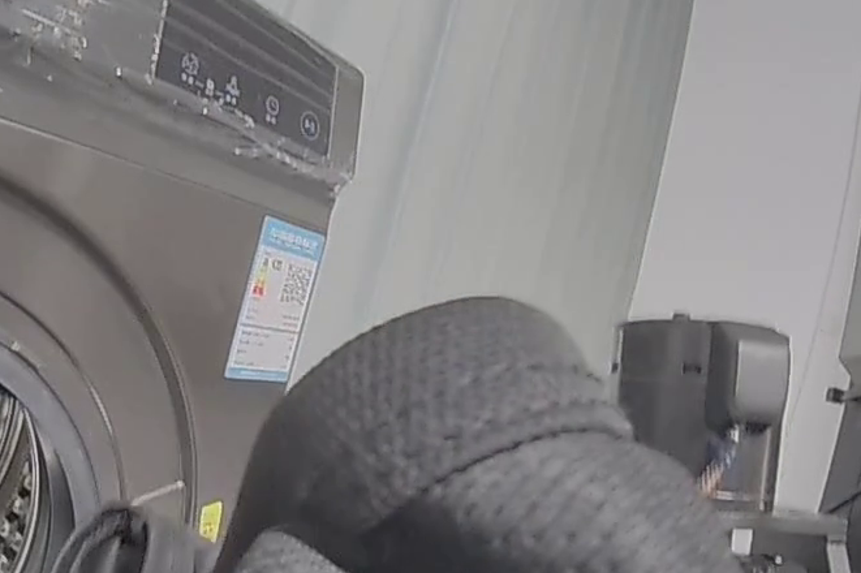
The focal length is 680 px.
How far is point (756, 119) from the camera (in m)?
2.235
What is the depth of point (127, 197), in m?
0.352
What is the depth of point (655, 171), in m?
2.362
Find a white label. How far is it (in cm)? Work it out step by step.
Position in the image: (287, 253)
Edge pixels: (253, 380), (296, 227)
Size in the image = √((296 − 253)² + (380 − 227)²) = 159 px
True size ≈ 11.0 cm
Depth = focal length × true size / size in the image = 680 × 11.0 / 159 = 47.0 cm
